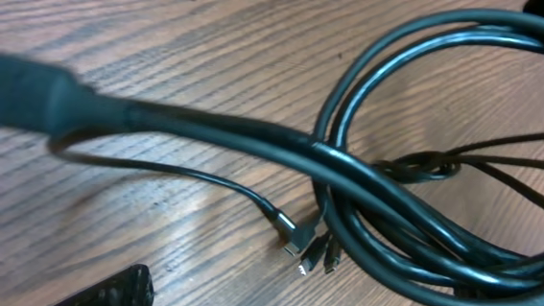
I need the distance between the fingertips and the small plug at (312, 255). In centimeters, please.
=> 13 cm
